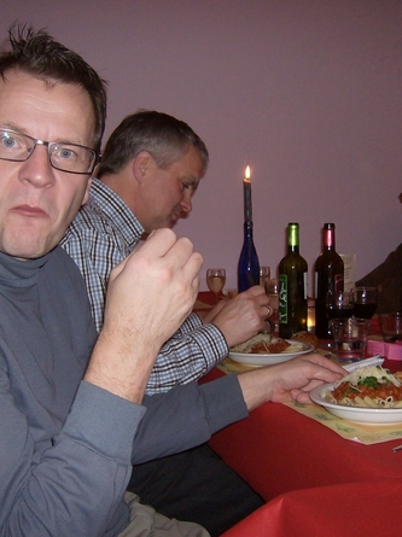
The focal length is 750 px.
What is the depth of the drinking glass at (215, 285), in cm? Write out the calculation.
Opposite edges: (218, 268), (218, 299)
Real size ≈ 10.2 cm
Size in the image = 299 − 268 = 31 px
Depth = focal length × real size ÷ size in the image = 750 × 10.2 ÷ 31 = 246.8 cm
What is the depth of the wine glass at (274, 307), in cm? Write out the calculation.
Opposite edges: (270, 278), (274, 334)
Real size ≈ 15.3 cm
Size in the image = √((274 − 270)² + (334 − 278)²) = 56 px
Depth = focal length × real size ÷ size in the image = 750 × 15.3 ÷ 56 = 204.9 cm
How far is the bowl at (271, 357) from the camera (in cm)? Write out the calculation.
Opposite edges: (230, 359), (312, 346)
Real size ≈ 17.7 cm
Size in the image = √((312 − 230)² + (359 − 346)²) = 83 px
Depth = focal length × real size ÷ size in the image = 750 × 17.7 ÷ 83 = 159.9 cm
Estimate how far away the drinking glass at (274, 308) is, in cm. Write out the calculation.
Opposite edges: (270, 278), (274, 335)
Real size ≈ 15.5 cm
Size in the image = √((274 − 270)² + (335 − 278)²) = 57 px
Depth = focal length × real size ÷ size in the image = 750 × 15.5 ÷ 57 = 203.9 cm
